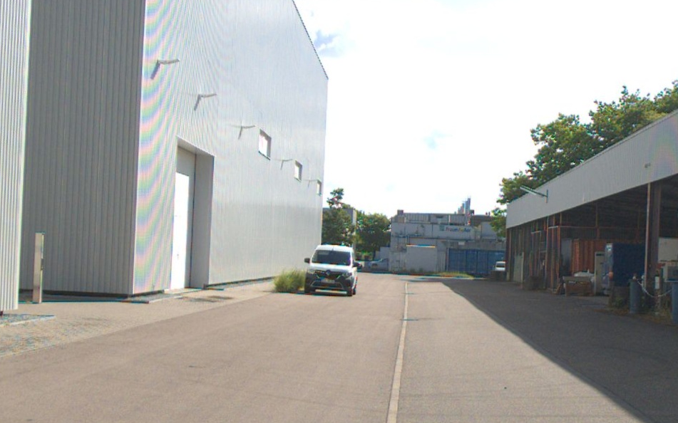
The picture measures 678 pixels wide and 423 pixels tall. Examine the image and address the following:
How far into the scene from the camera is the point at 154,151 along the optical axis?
101 ft

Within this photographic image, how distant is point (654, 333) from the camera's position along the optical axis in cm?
2469

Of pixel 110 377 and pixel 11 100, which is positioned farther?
pixel 11 100

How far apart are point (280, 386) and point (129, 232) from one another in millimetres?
16883

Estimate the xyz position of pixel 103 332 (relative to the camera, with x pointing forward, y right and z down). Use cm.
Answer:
(1838, -372, 182)

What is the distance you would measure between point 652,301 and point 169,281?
14790 millimetres

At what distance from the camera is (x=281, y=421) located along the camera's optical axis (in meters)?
10.5

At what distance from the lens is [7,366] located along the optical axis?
1272 cm

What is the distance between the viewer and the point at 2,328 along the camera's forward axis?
17.5 m

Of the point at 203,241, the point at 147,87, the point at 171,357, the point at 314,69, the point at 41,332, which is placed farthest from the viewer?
the point at 314,69

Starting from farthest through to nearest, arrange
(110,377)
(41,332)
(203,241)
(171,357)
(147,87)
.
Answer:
(203,241), (147,87), (41,332), (171,357), (110,377)

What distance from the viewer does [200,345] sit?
17.2 metres

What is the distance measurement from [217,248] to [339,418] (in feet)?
101

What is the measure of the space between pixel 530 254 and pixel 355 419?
62968 millimetres

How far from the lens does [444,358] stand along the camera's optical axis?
17.8 m

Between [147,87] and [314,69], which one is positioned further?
[314,69]

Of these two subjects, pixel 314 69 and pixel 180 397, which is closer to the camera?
pixel 180 397

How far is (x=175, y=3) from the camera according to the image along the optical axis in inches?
1286

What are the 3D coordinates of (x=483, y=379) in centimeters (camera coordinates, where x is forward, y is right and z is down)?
(1466, 185, 206)

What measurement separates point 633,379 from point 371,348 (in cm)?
549

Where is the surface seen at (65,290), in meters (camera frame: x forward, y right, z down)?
(29.28, -6.84, 1.90)

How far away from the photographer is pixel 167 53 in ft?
105

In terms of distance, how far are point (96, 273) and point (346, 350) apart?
1254 cm
